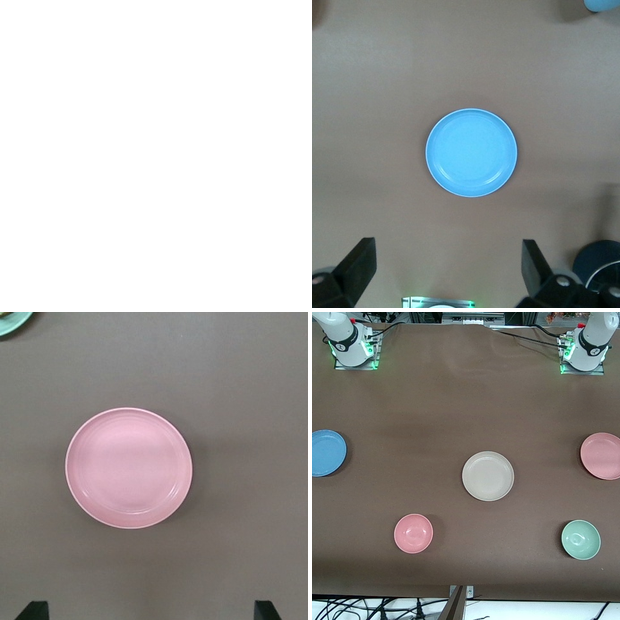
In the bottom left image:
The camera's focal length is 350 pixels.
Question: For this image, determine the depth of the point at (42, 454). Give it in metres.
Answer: 0.572 m

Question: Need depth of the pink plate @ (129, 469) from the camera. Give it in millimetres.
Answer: 573 mm

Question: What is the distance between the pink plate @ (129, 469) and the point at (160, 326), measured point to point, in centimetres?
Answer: 22.3 cm

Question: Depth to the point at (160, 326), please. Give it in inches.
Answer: 20.3 in

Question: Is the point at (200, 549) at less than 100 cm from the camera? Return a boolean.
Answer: True

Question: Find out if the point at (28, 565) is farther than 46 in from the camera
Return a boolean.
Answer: False

